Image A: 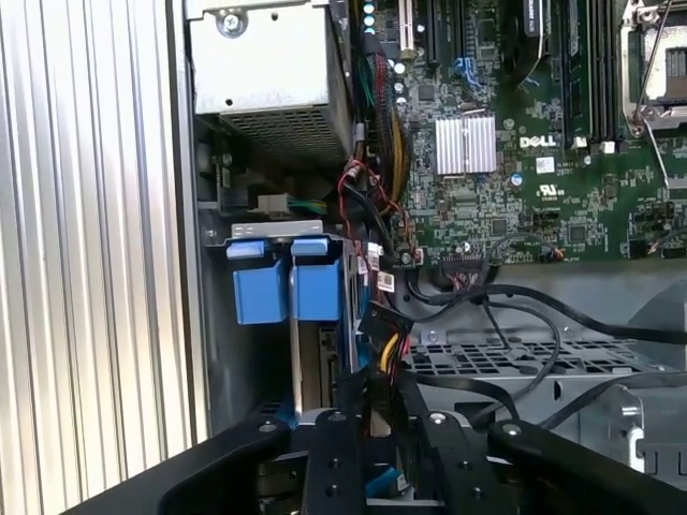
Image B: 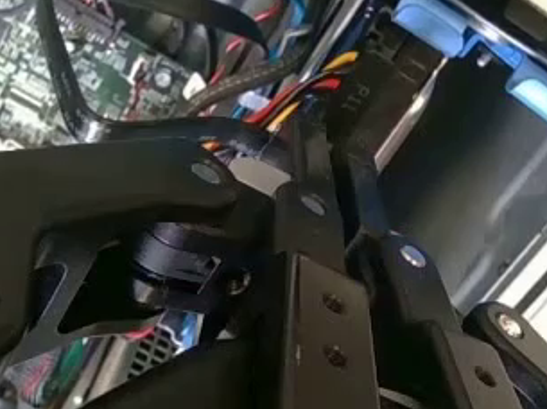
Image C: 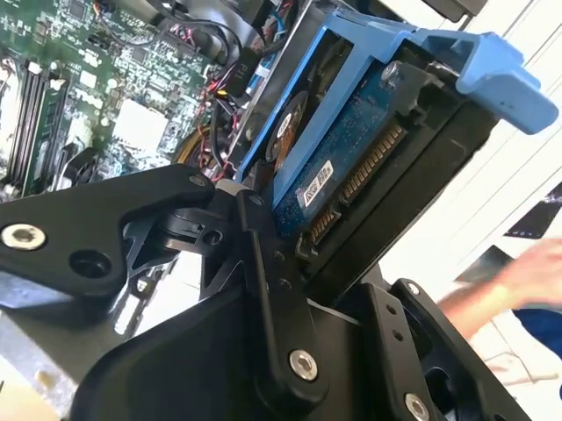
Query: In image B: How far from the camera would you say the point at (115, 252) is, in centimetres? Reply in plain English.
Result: I'd say 10.6 cm.
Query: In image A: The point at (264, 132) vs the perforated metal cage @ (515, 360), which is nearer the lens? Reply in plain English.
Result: The point at (264, 132) is nearer.
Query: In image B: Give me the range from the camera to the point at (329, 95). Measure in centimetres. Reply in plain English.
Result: The depth is 16.4 cm.
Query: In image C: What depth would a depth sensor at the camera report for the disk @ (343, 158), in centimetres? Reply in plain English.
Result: 10.8 cm from the camera.
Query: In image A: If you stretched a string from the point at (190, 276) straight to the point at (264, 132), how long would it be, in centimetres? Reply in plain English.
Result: Best guess: 8.7 cm.
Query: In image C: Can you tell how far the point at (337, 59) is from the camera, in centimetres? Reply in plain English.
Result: Depth: 14.6 cm.
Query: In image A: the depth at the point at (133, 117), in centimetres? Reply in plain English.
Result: About 36.9 cm.
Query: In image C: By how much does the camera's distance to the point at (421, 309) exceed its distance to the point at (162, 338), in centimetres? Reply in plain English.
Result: 4.4 cm more distance.
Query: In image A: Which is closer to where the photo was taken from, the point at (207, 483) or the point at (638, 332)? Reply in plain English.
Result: The point at (207, 483) is the nearer one.
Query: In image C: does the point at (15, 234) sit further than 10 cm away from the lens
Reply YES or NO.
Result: NO
